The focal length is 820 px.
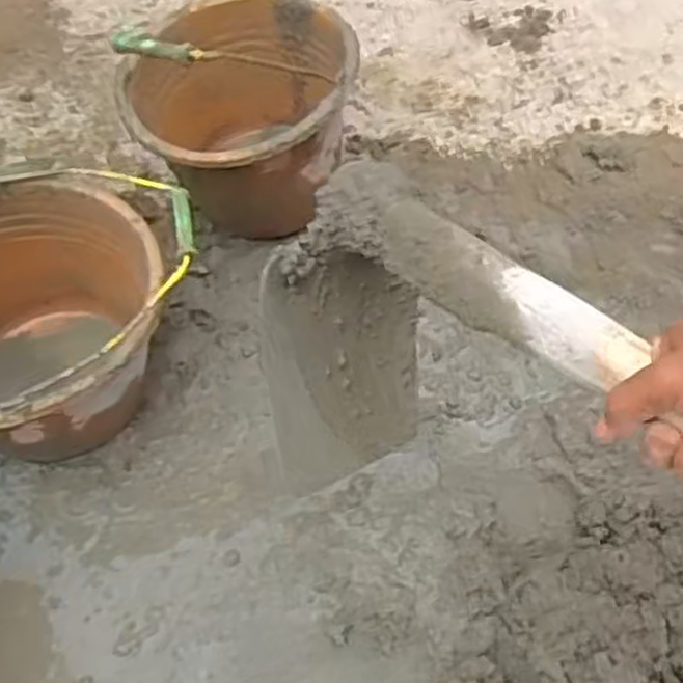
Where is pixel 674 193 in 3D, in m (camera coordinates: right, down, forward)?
(0.438, -0.194, 1.028)

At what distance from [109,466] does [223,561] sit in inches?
6.30

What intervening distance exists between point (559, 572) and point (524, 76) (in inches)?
29.49

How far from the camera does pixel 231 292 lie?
3.229 feet

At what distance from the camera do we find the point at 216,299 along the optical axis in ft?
3.218

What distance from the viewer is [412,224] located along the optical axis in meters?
0.542

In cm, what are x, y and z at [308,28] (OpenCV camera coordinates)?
(-3.6, -38.0, 100.4)

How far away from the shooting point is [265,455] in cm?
86.8

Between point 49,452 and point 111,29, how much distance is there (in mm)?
715

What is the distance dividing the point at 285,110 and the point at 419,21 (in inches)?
12.02

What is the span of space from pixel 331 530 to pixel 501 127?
61.7cm

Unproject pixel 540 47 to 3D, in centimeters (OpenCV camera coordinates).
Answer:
(30.1, -44.2, 120.0)

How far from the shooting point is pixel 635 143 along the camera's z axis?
108.4 centimetres

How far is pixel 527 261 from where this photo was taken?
0.984 metres

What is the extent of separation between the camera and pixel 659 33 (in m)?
1.199

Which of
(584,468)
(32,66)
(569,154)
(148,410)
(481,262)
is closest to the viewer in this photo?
(481,262)

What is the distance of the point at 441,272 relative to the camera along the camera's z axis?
1.696ft

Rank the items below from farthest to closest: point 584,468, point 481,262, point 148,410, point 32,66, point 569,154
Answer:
point 32,66, point 569,154, point 148,410, point 584,468, point 481,262

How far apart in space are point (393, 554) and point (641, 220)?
21.21 inches

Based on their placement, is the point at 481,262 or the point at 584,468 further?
the point at 584,468

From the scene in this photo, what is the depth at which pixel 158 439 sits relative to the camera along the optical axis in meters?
0.879

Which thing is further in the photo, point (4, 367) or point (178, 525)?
point (4, 367)
